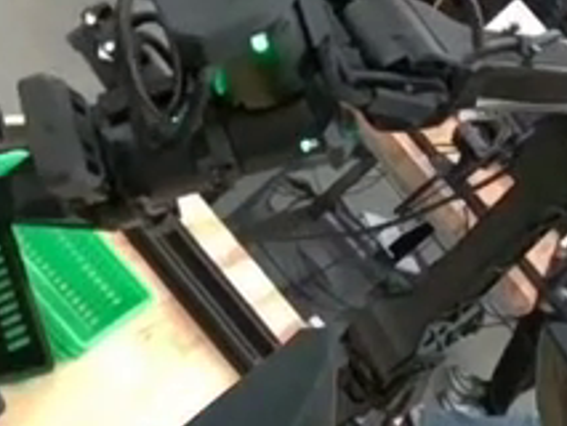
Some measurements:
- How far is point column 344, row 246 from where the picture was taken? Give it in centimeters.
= 286.4
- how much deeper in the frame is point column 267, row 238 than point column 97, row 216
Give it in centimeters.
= 213.0
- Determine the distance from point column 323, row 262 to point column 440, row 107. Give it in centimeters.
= 227.1
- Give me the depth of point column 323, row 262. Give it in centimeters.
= 273.0
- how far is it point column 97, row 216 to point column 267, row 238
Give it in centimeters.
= 213.2
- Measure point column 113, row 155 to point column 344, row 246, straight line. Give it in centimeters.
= 241.7
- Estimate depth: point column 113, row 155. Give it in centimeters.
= 47.0
